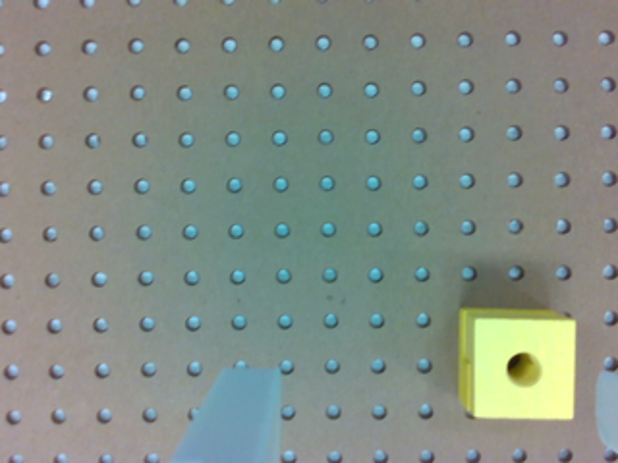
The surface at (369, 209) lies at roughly 38.5 centimeters from the camera.
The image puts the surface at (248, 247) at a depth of 38.8 centimeters.
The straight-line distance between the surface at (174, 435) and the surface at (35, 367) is 10.2 centimeters.
